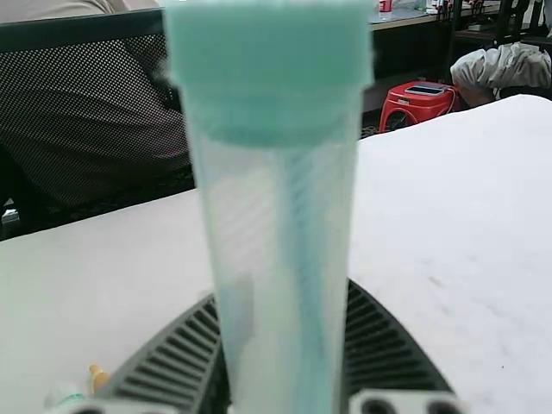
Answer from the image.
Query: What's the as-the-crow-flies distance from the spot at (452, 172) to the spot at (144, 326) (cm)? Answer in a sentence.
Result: The distance separating the spot at (452, 172) and the spot at (144, 326) is roughly 36.8 centimetres.
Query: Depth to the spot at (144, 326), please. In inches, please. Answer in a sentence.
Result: The camera sees the spot at (144, 326) at a depth of 11.7 inches.
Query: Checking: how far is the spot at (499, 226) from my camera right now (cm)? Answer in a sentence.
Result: From the viewpoint of this photo, the spot at (499, 226) is 35.9 centimetres away.
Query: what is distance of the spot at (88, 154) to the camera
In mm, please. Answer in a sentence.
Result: The z-distance from the camera to the spot at (88, 154) is 699 millimetres.
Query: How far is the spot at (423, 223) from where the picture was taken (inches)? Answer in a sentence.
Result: Along the camera's viewing axis, the spot at (423, 223) is 14.7 inches out.
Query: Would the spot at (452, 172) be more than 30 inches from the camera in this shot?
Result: No
